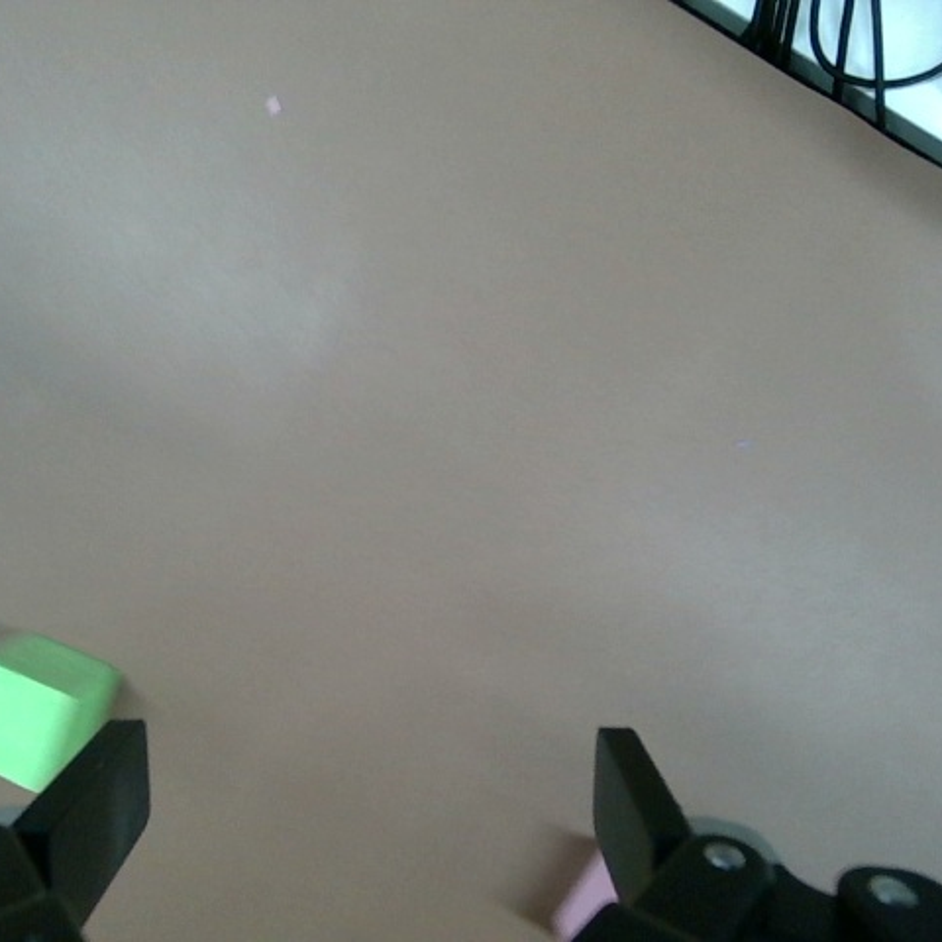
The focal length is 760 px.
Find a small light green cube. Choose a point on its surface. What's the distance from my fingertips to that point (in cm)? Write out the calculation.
Where the fingertips would meet: pixel (372, 767), depth ~ 16.4 cm
Small light green cube: pixel (22, 707), depth ~ 42.5 cm
Forward = object depth - fingertip depth = 42.5 - 16.4 = 26.1 cm
Right of the fingertips ~ -21.4 cm
Down from the fingertips ~ 6.6 cm
Distance = sqrt(forward**2 + right**2 + down**2) = sqrt(26.1**2 + (-21.4)**2 + 6.6**2) = 34.4 cm
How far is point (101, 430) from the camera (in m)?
0.481
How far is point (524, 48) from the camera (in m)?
0.469
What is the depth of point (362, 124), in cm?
47.1
